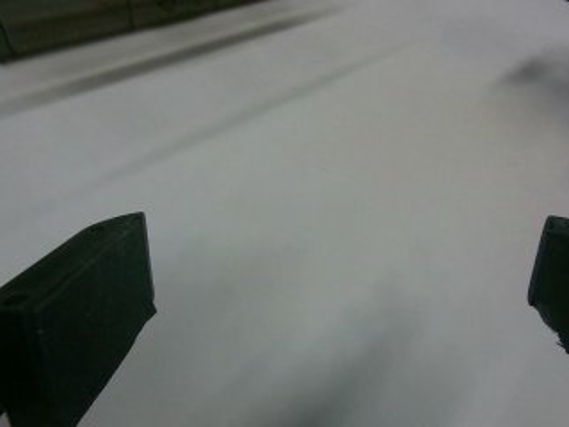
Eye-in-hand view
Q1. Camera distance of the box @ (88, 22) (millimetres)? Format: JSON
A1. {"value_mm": 242}

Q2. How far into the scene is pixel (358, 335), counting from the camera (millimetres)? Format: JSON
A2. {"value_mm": 155}

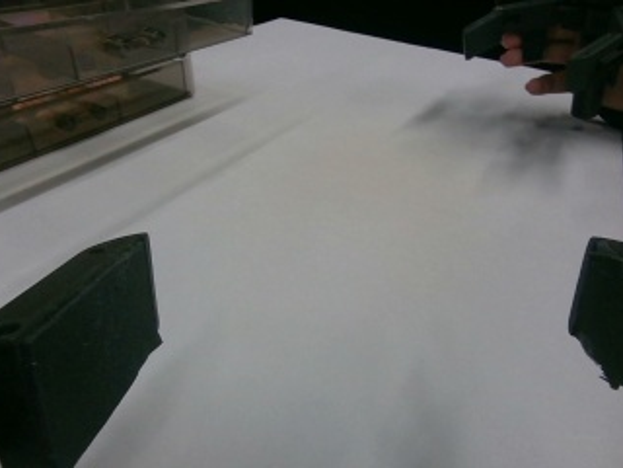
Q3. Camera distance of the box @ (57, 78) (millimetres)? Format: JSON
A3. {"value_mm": 215}

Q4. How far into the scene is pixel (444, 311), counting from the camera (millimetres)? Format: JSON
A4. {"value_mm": 204}

